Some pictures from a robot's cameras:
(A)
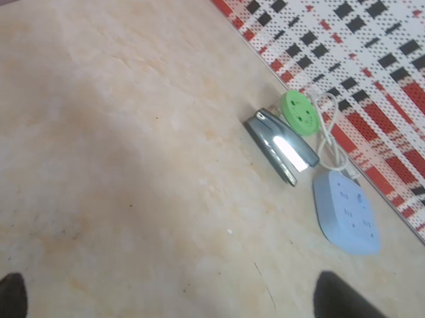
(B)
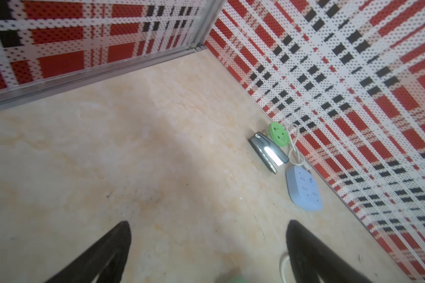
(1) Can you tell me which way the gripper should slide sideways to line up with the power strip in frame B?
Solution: right
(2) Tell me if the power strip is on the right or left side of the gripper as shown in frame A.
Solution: right
